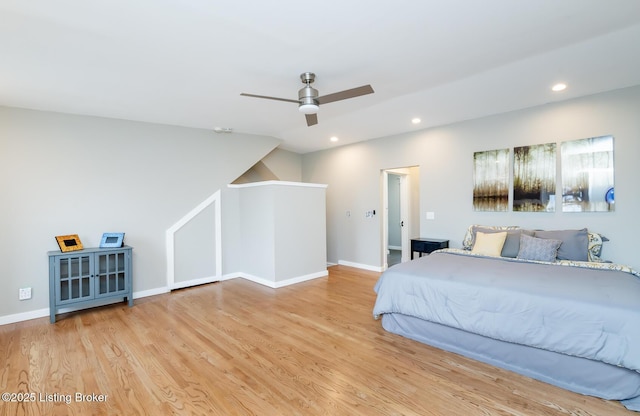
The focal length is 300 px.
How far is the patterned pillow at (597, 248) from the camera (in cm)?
366.4
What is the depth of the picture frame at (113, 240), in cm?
423.0
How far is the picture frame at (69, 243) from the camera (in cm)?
396.7
